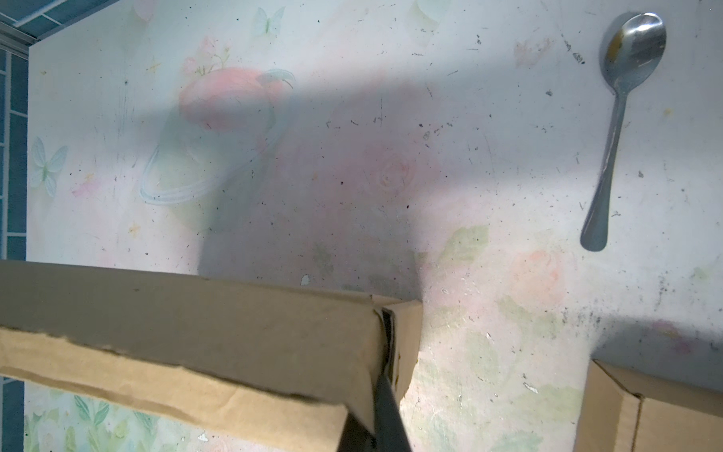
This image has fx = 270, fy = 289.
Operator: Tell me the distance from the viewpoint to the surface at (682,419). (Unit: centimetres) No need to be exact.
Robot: 14
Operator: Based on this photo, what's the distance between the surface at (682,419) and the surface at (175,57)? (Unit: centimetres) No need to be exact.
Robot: 60
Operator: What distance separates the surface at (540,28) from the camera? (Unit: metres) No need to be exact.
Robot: 0.23
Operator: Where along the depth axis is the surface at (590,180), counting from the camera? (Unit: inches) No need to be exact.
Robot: 8
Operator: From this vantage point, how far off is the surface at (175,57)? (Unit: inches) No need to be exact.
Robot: 15
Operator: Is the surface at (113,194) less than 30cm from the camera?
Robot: no
